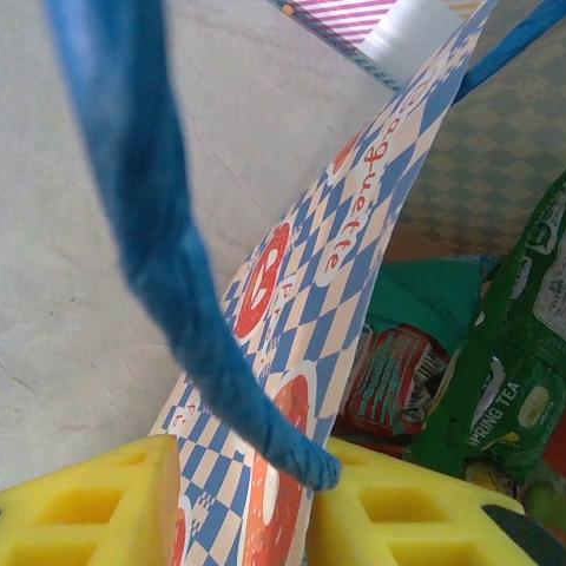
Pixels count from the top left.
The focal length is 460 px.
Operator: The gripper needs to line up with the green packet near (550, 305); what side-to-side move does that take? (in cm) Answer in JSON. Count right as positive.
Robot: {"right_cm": 13.0}
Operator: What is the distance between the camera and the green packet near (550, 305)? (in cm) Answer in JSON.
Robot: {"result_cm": 19.0}
